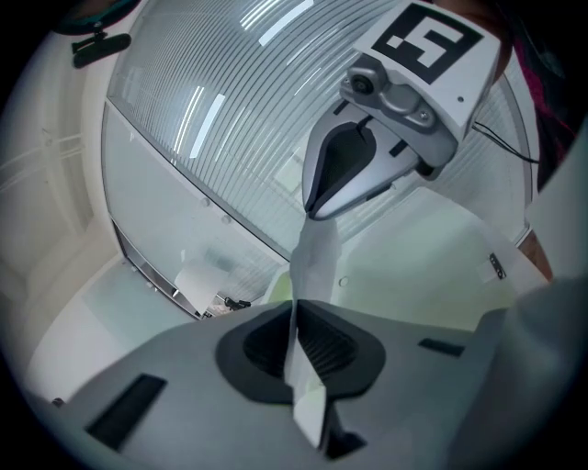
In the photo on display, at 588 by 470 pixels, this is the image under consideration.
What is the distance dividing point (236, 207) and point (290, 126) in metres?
0.282

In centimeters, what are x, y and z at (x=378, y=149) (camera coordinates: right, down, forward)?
(6.4, -6.4, 8.6)

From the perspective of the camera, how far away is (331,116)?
10.2 cm

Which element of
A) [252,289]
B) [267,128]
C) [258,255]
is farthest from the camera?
[252,289]

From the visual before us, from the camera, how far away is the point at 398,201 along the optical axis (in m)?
0.324

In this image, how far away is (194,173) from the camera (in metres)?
0.380

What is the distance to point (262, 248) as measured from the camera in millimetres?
468

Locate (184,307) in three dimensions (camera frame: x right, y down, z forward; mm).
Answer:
(-1317, 883, 1285)

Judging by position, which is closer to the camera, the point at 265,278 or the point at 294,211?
the point at 294,211

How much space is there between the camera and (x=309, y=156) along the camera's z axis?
12.5 cm

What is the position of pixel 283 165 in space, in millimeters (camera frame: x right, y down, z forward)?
(-28, -173, 332)

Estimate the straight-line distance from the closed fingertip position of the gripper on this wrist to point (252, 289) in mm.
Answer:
617

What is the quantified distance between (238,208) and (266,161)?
0.177 m

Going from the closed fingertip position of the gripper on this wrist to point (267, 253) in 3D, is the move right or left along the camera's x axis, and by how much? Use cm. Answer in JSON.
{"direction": "left", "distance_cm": 10.2}

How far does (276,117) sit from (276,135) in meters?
0.045

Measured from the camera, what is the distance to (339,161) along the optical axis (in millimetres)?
123

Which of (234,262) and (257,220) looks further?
(234,262)

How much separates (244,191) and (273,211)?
0.340 feet

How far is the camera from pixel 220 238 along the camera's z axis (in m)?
0.493

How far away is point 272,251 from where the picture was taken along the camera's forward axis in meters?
0.470

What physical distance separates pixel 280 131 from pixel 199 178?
11.89 inches

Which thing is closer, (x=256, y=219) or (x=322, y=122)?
(x=322, y=122)

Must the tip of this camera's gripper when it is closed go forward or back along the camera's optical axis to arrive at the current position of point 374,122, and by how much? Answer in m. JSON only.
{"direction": "back", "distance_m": 0.028}

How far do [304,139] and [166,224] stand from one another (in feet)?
2.249

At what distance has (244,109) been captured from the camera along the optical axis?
0.267m

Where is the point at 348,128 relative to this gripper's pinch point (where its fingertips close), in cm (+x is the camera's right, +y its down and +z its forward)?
(3.8, -14.3, -1.2)

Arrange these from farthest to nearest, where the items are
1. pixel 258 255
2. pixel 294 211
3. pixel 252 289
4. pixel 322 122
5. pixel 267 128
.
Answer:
pixel 252 289
pixel 258 255
pixel 294 211
pixel 267 128
pixel 322 122
